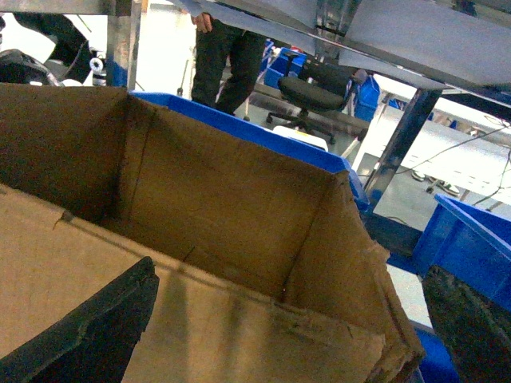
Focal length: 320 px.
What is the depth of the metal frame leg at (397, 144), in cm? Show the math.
Physical span ≈ 4.5 cm
Edges: (390, 140), (407, 150)
Span in the image = √((407 - 390)² + (150 - 140)²) = 20 px
Depth = focal length · physical span / span in the image = 320 · 4.5 / 20 = 72.0 cm
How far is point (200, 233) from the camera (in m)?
0.463
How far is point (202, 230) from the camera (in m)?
0.461
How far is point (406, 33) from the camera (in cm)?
28.3
